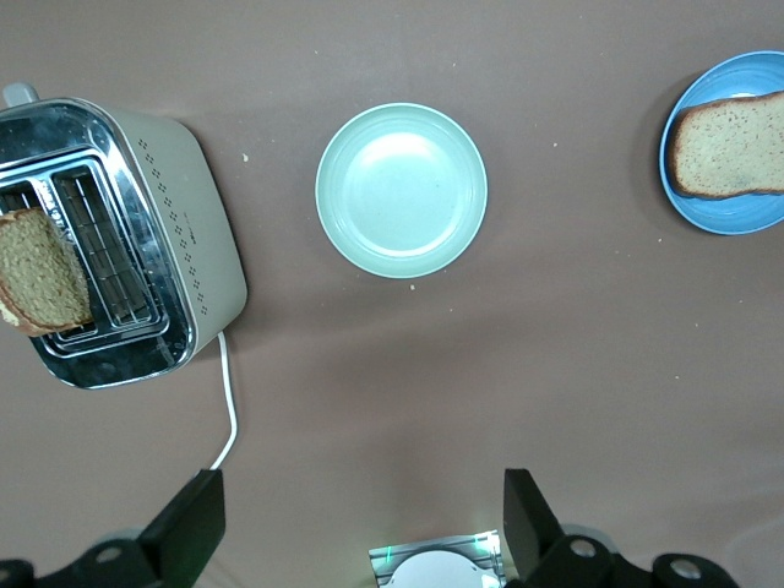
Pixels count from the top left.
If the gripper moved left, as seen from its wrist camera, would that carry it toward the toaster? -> yes
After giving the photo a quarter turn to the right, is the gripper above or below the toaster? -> below
